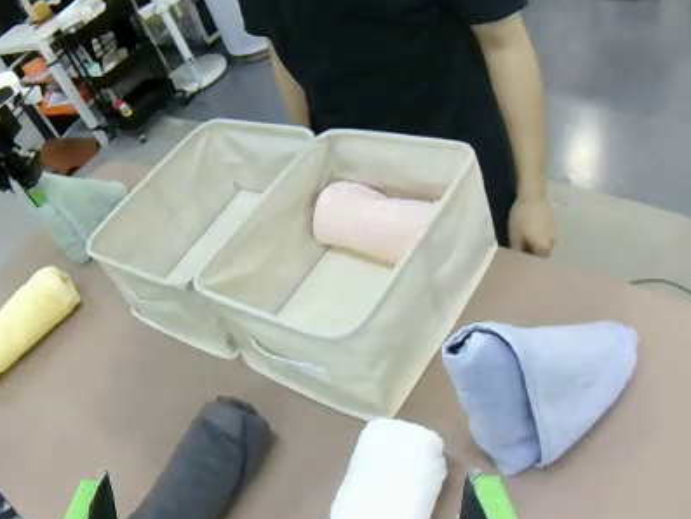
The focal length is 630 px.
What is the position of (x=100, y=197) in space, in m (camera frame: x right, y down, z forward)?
(-0.411, -0.110, 1.011)

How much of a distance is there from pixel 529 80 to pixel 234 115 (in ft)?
7.847

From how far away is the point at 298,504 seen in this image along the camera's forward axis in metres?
0.600

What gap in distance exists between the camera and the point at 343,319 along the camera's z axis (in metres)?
0.747

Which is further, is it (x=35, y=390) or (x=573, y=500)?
(x=35, y=390)

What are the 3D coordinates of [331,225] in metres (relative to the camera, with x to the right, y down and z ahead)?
(-0.017, -0.042, 0.774)

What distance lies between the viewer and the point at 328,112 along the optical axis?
95.3cm

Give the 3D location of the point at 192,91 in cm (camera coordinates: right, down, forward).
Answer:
(-81.4, -92.6, 329.8)

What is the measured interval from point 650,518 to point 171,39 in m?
3.406

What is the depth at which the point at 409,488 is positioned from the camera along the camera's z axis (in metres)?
0.512

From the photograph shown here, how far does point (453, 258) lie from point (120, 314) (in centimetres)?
49.7

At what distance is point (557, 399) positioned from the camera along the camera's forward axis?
0.508 m

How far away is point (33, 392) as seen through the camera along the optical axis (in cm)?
82.6

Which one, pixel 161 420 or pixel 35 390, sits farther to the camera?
pixel 35 390

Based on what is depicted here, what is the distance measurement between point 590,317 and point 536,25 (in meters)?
2.575

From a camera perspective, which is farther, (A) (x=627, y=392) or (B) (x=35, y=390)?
(B) (x=35, y=390)

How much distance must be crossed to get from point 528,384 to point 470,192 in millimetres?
248

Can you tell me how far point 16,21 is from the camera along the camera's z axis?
158.13 inches

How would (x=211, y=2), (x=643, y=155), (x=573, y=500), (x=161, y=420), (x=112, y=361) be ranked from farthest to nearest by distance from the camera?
(x=211, y=2) > (x=643, y=155) > (x=112, y=361) > (x=161, y=420) > (x=573, y=500)

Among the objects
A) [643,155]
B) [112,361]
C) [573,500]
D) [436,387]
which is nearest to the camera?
[573,500]

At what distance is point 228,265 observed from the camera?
2.289ft

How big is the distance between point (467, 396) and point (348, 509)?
14.2 centimetres

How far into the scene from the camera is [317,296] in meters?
0.786
